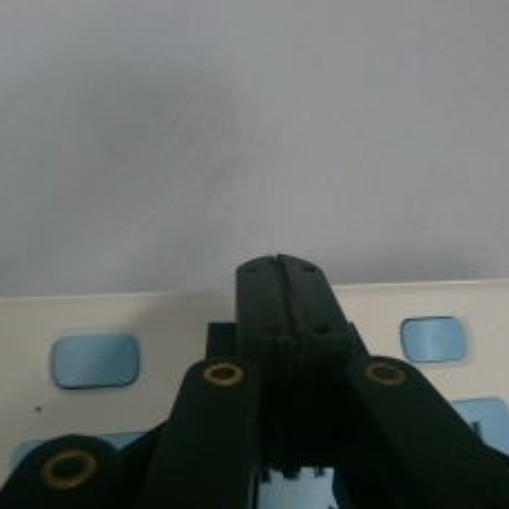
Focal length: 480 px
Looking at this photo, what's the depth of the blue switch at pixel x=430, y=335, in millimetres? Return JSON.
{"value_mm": 126}

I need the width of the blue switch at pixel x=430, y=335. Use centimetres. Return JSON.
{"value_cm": 1.2}

